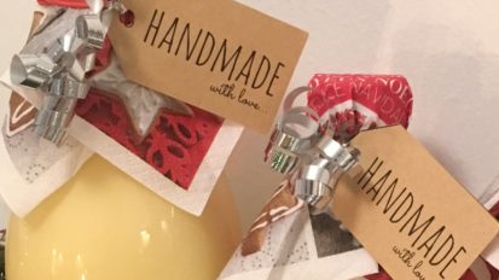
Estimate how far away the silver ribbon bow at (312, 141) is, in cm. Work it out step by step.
Edges: (289, 94), (351, 172)
Real size ≈ 3.3 cm
Size in pixels = sqrt((351 - 289)^2 + (172 - 94)^2) = 100 px
Focal length ≈ 1040 px
Distance = focal length * real size / size in pixels = 1040 * 3.3 / 100 = 34.3 cm
